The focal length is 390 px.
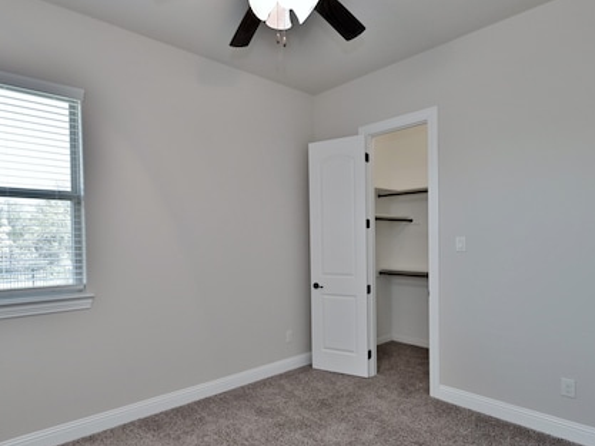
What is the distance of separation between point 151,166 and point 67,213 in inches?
27.6

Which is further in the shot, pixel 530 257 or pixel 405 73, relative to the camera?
pixel 405 73

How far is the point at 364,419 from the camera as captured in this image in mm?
2761

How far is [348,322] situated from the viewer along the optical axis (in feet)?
12.2

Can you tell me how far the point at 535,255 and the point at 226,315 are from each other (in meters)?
2.36

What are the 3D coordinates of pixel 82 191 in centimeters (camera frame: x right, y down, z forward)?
(-146, -21, 253)

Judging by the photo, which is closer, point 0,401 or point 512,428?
point 0,401

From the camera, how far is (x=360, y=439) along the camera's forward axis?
248cm

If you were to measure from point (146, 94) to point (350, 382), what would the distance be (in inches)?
116

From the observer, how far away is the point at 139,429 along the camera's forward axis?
253 centimetres

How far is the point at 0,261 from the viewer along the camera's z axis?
7.15 ft

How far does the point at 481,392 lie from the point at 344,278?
1.42 metres

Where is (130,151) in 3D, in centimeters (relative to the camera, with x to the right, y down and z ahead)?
(-123, -51, 279)

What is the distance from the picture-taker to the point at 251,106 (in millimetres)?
3638

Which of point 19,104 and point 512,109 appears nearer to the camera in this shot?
point 19,104

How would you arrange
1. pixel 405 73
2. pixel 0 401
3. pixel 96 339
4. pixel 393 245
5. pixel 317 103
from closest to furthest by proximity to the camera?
pixel 0 401 → pixel 96 339 → pixel 405 73 → pixel 317 103 → pixel 393 245

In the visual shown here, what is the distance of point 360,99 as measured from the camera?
3858 mm

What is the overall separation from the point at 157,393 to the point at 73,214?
1.47 meters

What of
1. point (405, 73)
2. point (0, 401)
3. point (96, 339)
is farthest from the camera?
point (405, 73)

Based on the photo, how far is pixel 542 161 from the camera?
9.21ft

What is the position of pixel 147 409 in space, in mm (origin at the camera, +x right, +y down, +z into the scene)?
(-1127, 1400, 2745)

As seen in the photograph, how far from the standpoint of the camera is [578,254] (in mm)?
2630

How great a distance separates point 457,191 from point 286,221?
155 cm
